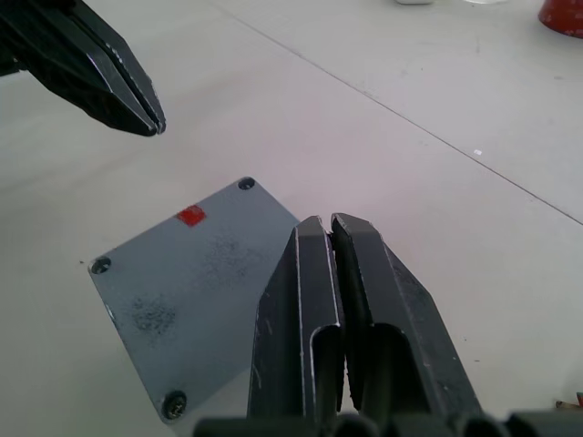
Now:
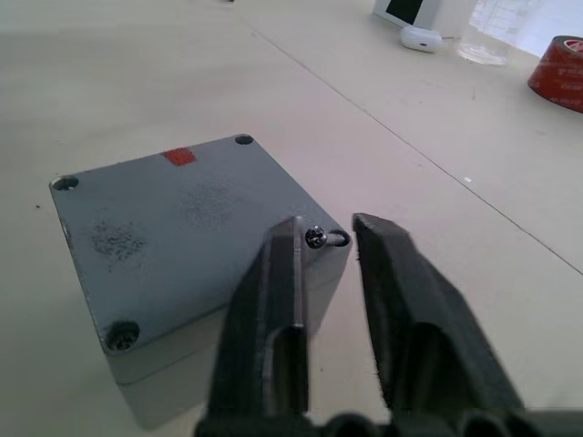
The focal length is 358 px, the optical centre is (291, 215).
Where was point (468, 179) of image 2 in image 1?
[478, 152]
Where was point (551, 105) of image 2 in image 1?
[567, 38]
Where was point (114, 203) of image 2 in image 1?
[144, 278]
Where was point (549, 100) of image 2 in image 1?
[564, 34]
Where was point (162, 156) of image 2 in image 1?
[176, 218]
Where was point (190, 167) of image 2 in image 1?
[202, 225]
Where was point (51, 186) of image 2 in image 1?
[89, 270]
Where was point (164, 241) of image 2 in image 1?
[192, 309]
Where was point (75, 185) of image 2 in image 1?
[108, 264]
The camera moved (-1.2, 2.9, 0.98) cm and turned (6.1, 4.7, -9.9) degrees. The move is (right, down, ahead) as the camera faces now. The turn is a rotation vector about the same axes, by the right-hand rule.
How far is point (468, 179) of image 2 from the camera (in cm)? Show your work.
In image 1: (478, 152)
Lens distortion: small
With the camera's turn undone = (478, 152) rotated by (-6.1, -4.7, 9.9) degrees = (445, 221)
Parallax in y = 221 - 179 = 42 px
Pixels from centre = 221 - 215 = 6 px
Depth = (focal length × move down - pixels from centre × move ahead) / parallax = (358 × 2.9 - 6 × 0.98) / 42 = (1038.2 - 5.88) / 42 = 1032.32 / 42 = 24.6 cm
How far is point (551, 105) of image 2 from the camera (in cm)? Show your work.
In image 1: (567, 38)
Lens distortion: too large to triangulate
Estimated depth ≈ 38.4 cm
